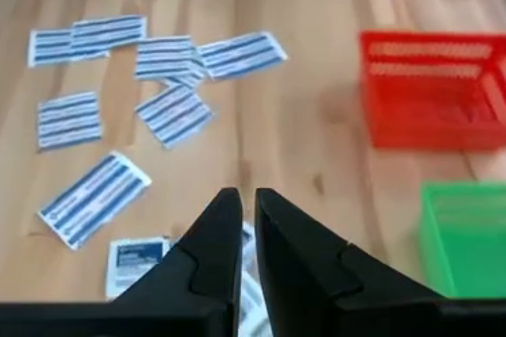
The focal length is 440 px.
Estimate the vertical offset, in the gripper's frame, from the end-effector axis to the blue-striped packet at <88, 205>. In gripper coordinates, the vertical correction needed to align with the blue-striped packet at <88, 205> is 13.7cm down.
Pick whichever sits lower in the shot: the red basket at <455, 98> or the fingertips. The fingertips are lower in the shot.
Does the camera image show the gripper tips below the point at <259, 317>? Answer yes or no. No.
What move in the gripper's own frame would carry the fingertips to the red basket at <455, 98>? Measured from the fingertips in the tool frame, the red basket at <455, 98> lies 24.2cm right, 6.8cm down and 34.7cm forward.
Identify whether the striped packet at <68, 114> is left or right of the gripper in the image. From the hand's current position, the striped packet at <68, 114> is to the left.
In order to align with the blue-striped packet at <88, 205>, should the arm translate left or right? In this image, the blue-striped packet at <88, 205> sits on the gripper's left.
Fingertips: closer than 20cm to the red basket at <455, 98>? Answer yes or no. No
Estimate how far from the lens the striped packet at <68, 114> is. The striped packet at <68, 114> lies at roughly 44.6cm from the camera.
